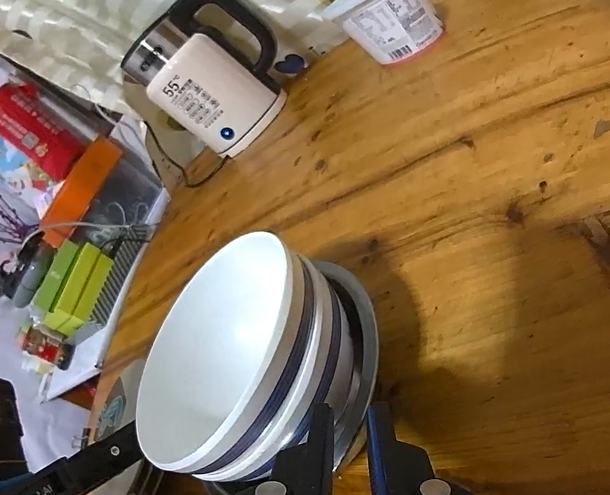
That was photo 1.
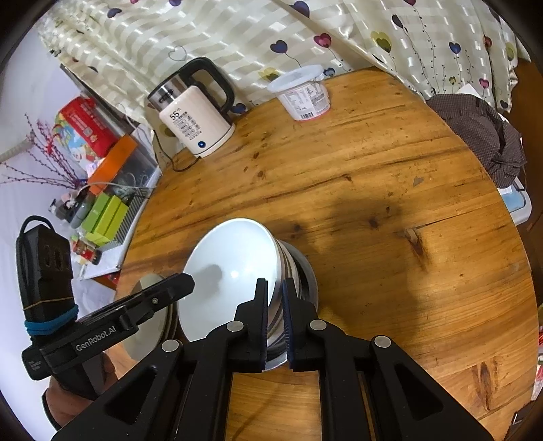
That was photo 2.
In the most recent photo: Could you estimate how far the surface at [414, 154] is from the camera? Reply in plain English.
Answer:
About 21.1 centimeters from the camera.
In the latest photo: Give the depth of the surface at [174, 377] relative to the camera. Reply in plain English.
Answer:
5.2 centimeters, roughly.
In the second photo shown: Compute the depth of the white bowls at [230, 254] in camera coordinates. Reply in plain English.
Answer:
Somewhere near 19.0 centimeters.
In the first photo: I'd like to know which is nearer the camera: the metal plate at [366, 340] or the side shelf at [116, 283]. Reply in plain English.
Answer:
The metal plate is closest.
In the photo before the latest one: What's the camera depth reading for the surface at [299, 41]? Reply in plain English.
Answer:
Close to 58.8 centimeters.
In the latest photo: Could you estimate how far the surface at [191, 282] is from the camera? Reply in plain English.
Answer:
The camera is 15.9 centimeters from the surface at [191, 282].
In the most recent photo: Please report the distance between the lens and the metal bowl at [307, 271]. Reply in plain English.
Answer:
Somewhere near 16.9 centimeters.
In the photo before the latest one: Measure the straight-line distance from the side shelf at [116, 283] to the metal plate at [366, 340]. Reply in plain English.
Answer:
About 68.3 centimeters apart.
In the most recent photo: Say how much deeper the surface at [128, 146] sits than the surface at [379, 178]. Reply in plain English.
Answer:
41.4 centimeters farther.
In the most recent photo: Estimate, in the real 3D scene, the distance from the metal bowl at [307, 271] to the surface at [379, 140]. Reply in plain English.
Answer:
Looks like 22.3 centimeters.
